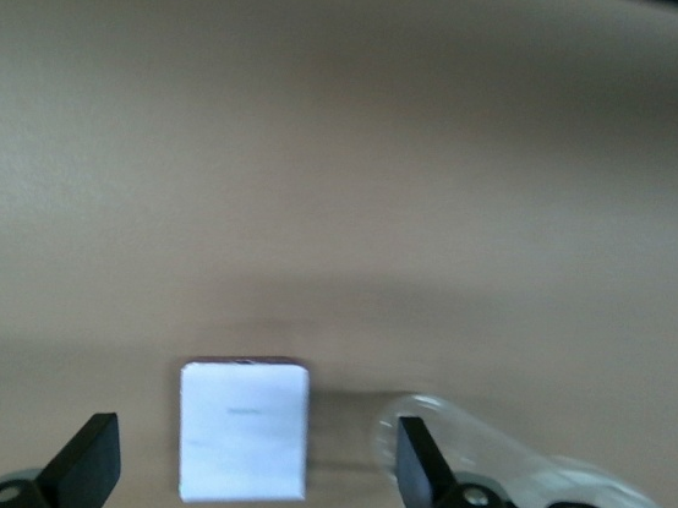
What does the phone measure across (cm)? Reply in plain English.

I'd say 7.8 cm.

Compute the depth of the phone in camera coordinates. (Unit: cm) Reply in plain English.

I'd estimate 28.8 cm.

